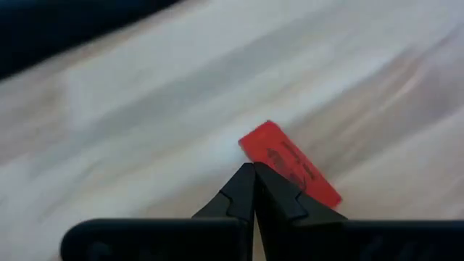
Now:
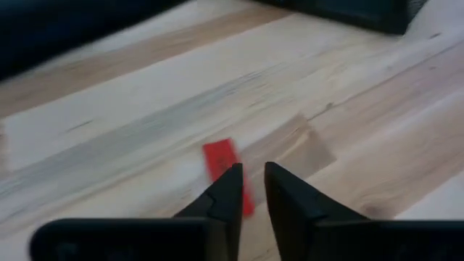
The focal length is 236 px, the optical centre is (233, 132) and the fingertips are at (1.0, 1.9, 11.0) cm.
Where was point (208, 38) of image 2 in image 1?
out of view
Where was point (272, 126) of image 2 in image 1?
[365, 70]
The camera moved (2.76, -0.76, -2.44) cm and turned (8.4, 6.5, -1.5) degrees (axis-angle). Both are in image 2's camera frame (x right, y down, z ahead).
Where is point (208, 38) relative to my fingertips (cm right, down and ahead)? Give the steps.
In image 1: out of view, so can't triangulate
Estimated depth ≈ 20.1 cm
Right of the camera = (x - centre x) · depth / focal length = (208 - 233) · 20.1 / 236 = -2.1 cm
Down from the camera = (y - centre y) · depth / focal length = (38 - 132) · 20.1 / 236 = -8.0 cm
Offset = (right, down, depth) - fingertips = (-2.1, -8.0, 20.1) - (1.0, 1.9, 11.0) = (-3.1, -9.9, 9.1) cm
Between the fingers? no
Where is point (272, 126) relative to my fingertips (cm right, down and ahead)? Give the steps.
In image 1: (365, 70)
Lens distortion: small
Without the rotation = (365, 70) rotated by (-8.4, -6.5, 1.5) degrees = (330, 111)
Disparity in x = 330 - 272 = 58 px
Pixels from centre = 330 - 233 = 97 px
Depth = (focal length · move right - pixels from centre · move ahead) / disparity = (236 · 2.76 - 97 · (-2.44)) / 58 = (651.36 - (-236.68)) / 58 = 888.04 / 58 = 15.3 cm
Right of the camera = (x - centre x) · depth / focal length = (272 - 233) · 15.3 / 236 = 2.5 cm
Down from the camera = (y - centre y) · depth / focal length = (126 - 132) · 15.3 / 236 = -0.4 cm
Offset = (right, down, depth) - fingertips = (2.5, -0.4, 15.3) - (1.0, 1.9, 11.0) = (1.5, -2.3, 4.3) cm
Between the fingers? no
